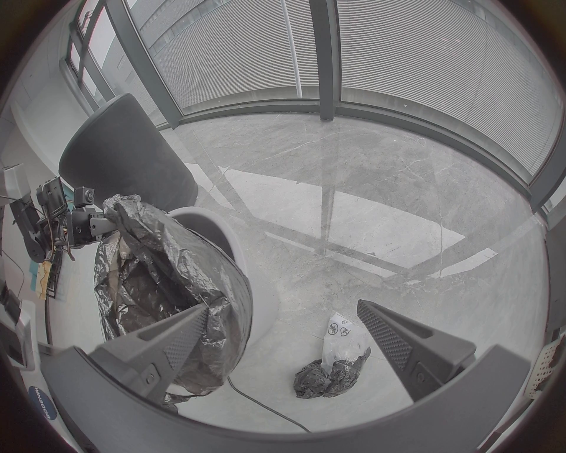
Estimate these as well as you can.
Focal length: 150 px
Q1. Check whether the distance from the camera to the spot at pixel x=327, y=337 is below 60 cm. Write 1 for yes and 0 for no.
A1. 1

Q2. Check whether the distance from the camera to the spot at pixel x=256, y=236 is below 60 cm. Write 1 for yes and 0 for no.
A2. 1

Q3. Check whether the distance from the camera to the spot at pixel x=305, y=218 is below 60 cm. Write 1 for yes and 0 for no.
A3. 1

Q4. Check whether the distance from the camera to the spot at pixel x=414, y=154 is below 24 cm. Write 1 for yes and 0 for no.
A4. 0

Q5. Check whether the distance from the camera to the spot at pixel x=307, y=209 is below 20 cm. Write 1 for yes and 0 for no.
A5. 0

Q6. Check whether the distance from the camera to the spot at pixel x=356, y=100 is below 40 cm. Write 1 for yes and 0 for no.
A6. 0

